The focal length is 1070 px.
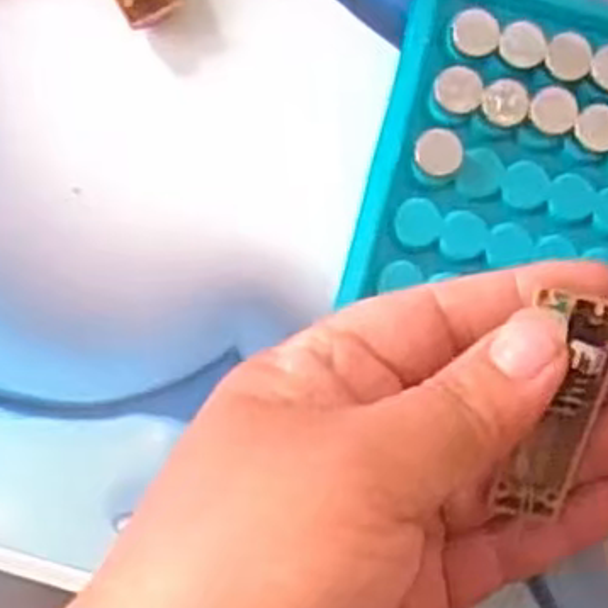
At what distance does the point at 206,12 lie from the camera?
0.889 feet

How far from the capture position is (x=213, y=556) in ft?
0.62

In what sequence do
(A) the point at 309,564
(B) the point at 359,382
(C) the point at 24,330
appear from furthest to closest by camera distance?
(C) the point at 24,330 > (B) the point at 359,382 > (A) the point at 309,564

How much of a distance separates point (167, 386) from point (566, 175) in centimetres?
11.0

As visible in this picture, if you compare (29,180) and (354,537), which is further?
(29,180)

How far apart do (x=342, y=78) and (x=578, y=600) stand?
14.3cm

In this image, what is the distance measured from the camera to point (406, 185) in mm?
265

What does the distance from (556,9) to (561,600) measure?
0.473 feet

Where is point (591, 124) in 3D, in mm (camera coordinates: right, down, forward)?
(68, -42, 263)

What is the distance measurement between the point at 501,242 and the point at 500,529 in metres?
0.07

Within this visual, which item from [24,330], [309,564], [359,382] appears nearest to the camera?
[309,564]

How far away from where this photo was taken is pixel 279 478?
196 millimetres

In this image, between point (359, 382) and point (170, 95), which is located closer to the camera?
point (359, 382)

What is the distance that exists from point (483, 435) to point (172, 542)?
0.214ft

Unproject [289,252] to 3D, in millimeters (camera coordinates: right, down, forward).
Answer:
(-4, -13, 268)

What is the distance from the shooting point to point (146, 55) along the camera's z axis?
0.27m

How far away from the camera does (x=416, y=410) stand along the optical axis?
20.9 cm

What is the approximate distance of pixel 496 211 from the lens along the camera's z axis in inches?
10.47

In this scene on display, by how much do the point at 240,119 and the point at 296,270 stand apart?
1.59 inches

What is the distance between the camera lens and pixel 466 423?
8.33 inches

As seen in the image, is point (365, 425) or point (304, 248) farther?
point (304, 248)

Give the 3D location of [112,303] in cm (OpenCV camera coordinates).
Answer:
(-4.7, 0.0, 26.2)

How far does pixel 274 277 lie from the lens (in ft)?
0.88
